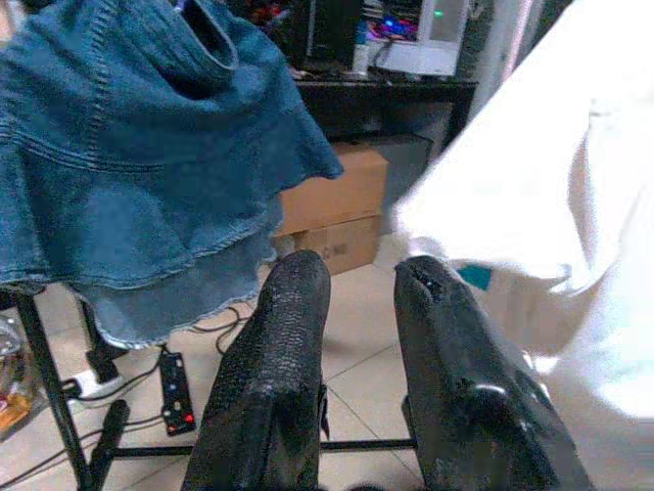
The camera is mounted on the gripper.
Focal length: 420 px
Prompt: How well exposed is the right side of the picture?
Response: It is overexposed, with the white fabric there washed out and losing detail.

Prompt: Would you say the denim skirt seen at 123,154 is behind the spot at pixel 28,56, depth-wise, from the camera's view? Write 1 for yes and 0 for no.
Response: 1

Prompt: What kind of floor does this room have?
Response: The floor is covered in light, beige-looking tiles.

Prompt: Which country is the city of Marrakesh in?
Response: Marrakesh is in Morocco.

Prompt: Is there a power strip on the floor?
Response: Yes, a dark power strip with a small red light is at the lower left.

Prompt: What distance is the spot at pixel 177,441 from the camera at (cm)? Digits only.
Response: 90.5

